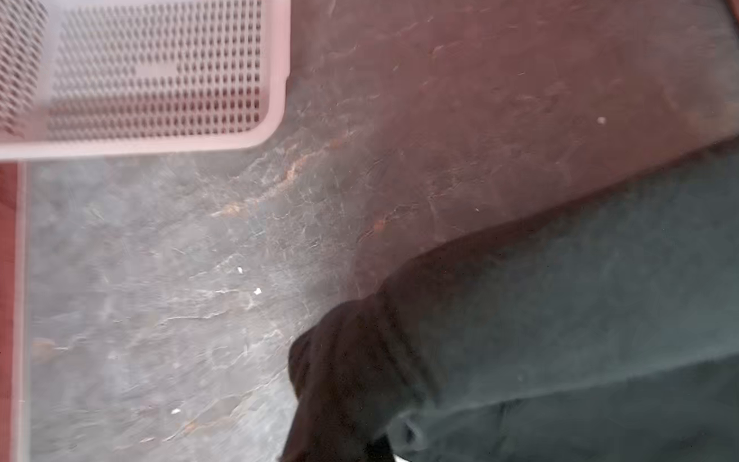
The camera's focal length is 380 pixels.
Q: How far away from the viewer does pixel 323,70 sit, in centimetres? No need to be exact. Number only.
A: 44
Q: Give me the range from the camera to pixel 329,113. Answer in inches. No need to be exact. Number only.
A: 17
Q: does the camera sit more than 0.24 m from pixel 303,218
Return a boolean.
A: True
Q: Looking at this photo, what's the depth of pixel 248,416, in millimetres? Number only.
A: 388
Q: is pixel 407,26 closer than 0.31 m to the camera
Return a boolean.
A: False
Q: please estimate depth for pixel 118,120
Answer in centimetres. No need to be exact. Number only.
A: 42
